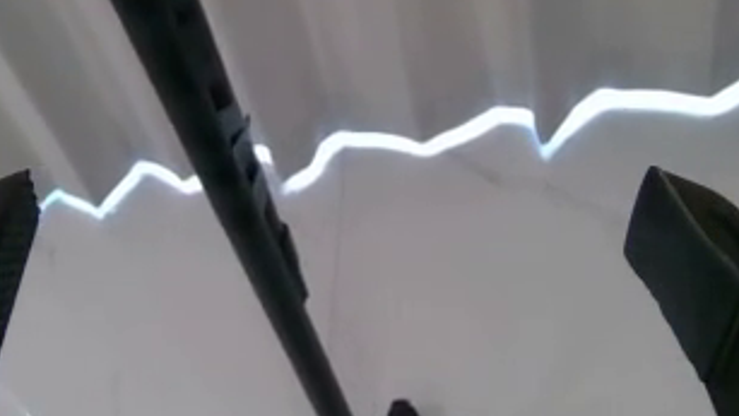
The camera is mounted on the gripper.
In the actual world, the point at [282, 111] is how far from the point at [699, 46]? Roughly 60.8 centimetres.
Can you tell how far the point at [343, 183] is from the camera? Roughly 125.6 centimetres.
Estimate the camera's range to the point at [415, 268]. Roughly 110.9 centimetres.
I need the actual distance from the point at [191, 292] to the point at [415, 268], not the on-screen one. Roughly 33.1 centimetres.
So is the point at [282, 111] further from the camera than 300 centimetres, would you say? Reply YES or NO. NO.
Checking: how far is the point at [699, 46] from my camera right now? Roughly 117.5 centimetres.
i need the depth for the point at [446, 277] Roughly 108.5 centimetres.
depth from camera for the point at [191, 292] Roughly 114.6 centimetres.
